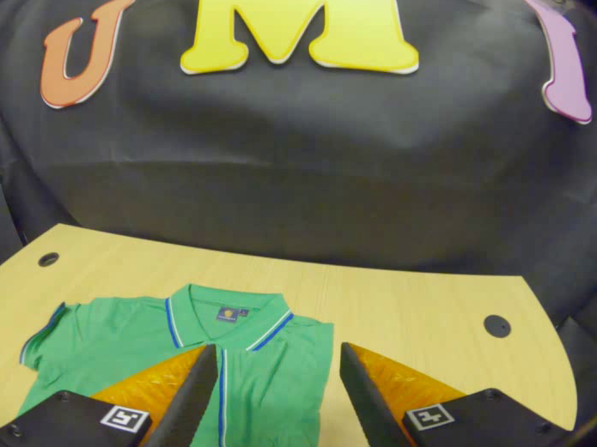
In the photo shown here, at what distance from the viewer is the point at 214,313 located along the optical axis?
0.349 m

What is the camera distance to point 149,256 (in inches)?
17.87

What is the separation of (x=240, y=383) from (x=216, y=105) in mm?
430

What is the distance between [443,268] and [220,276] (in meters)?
0.405

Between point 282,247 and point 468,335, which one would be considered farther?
point 282,247

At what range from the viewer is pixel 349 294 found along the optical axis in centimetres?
41.0

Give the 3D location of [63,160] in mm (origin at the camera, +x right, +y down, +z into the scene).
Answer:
(-513, -165, 431)

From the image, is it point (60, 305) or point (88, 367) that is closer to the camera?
point (88, 367)

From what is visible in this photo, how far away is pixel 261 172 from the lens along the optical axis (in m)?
0.414

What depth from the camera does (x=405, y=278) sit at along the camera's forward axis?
0.449m

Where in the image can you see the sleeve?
[46,340]

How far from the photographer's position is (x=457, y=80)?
29.9cm

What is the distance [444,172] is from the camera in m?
0.369

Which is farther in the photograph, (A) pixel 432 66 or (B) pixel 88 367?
(A) pixel 432 66

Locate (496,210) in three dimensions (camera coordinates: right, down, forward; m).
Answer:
(0.339, -0.027, 0.384)

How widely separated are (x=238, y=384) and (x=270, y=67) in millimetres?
468

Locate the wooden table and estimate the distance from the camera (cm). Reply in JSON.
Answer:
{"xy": [411, 301], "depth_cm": 39.5}

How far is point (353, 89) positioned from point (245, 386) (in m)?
0.444

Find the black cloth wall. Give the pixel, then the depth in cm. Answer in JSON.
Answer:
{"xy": [325, 172], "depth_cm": 40.1}

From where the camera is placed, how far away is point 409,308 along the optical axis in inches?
15.06
